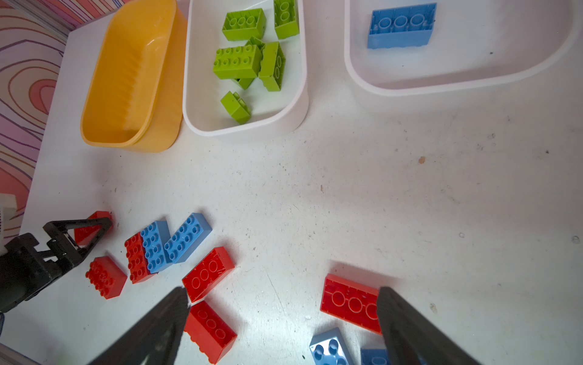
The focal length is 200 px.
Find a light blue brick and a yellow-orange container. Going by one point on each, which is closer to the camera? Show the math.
Light blue brick: at (195, 228), depth: about 28.0 cm
Yellow-orange container: at (132, 112), depth: about 39.6 cm
Compare the depths: 28.0 < 39.6
Closer to the camera: light blue brick
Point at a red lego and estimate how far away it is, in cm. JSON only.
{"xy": [349, 299], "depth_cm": 20.2}
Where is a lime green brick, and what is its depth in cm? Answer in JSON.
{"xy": [243, 26], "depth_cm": 31.3}
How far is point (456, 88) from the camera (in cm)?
16.3
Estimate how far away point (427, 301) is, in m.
0.197
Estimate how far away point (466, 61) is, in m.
0.219
